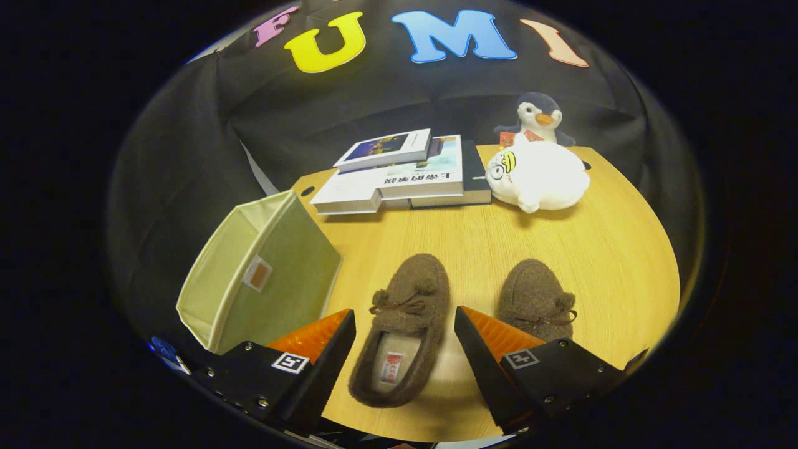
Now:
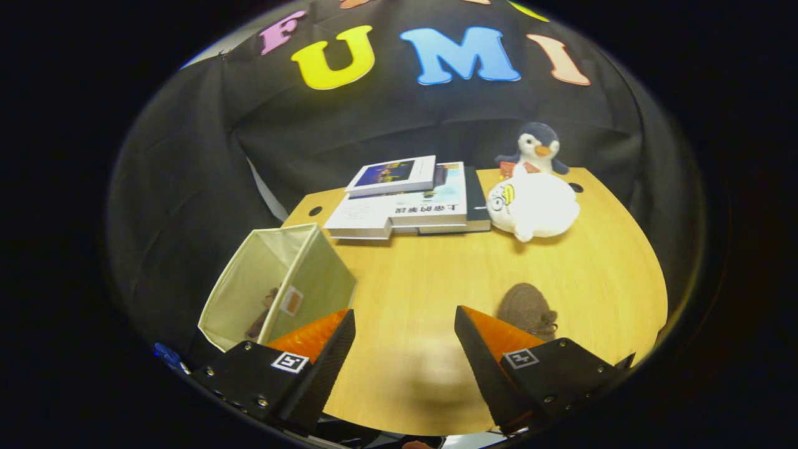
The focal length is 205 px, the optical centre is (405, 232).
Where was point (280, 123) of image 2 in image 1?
[274, 107]
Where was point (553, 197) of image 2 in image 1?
[560, 165]
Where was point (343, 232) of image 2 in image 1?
[330, 207]
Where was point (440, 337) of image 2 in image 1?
hidden
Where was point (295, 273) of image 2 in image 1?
[263, 242]
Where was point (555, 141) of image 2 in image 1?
[556, 110]
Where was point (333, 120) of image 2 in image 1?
[326, 101]
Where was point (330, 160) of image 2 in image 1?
[323, 141]
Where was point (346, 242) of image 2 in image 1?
[333, 218]
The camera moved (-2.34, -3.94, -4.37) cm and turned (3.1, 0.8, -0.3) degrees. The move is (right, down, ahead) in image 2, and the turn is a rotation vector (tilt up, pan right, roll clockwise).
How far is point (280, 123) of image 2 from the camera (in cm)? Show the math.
In image 1: (274, 107)
Lens distortion: too large to triangulate
Depth ≈ 63.1 cm
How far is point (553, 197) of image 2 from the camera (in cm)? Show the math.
In image 1: (560, 165)
Lens distortion: too large to triangulate
Depth ≈ 30.9 cm
